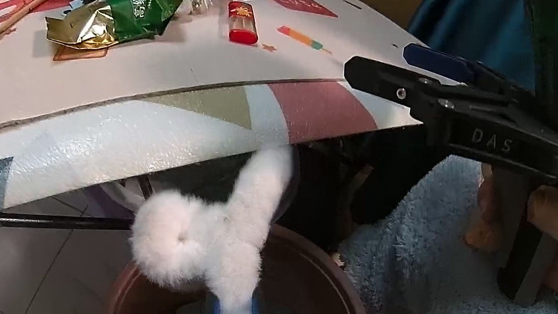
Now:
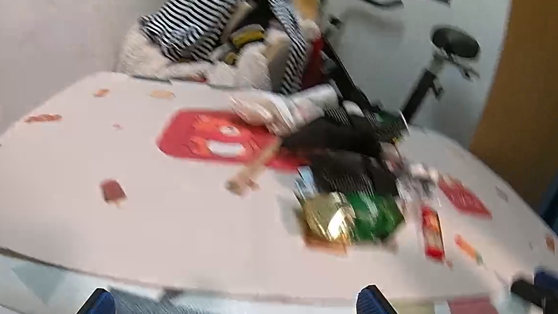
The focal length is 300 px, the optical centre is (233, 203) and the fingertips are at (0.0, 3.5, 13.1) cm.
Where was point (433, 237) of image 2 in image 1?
[240, 22]
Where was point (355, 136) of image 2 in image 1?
out of view
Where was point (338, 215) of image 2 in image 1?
[92, 18]
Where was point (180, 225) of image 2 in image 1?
out of view
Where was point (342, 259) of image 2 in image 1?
[99, 61]
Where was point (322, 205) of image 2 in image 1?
[76, 16]
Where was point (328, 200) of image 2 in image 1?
[82, 8]
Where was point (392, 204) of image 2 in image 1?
out of view
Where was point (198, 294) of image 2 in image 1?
out of view
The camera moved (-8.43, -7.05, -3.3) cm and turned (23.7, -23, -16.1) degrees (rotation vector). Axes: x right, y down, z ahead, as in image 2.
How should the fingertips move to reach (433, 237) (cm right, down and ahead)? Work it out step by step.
Same point in image 1: (240, 22)
Lens distortion: too large to triangulate
Depth by eye ≈ 26.3 cm
Right of the camera ≈ 21.0 cm
Down from the camera ≈ 3.6 cm
From the fingertips = (right, down, depth) − fingertips = (21.0, 3.6, 26.3) − (0.0, 3.5, 13.1) = (21.0, 0.1, 13.2) cm
Would closing now pinch that exact spot? no
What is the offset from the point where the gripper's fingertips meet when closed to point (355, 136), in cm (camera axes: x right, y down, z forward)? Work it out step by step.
Same point in image 1: out of view, so can't triangulate
Depth by eye ≈ 31.5 cm
Right of the camera ≈ 13.8 cm
Down from the camera ≈ -7.6 cm
From the fingertips = (right, down, depth) − fingertips = (13.8, -7.6, 31.5) − (0.0, 3.5, 13.1) = (13.8, -11.1, 18.4) cm
Would closing now pinch that exact spot? no
